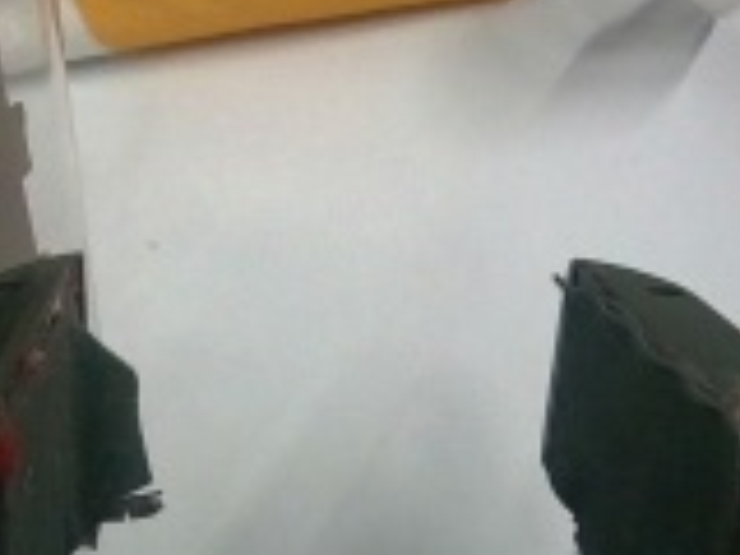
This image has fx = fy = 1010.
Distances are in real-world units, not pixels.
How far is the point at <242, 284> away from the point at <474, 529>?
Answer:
51 mm
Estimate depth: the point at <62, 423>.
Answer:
78 mm
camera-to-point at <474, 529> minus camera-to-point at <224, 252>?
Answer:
-26 mm
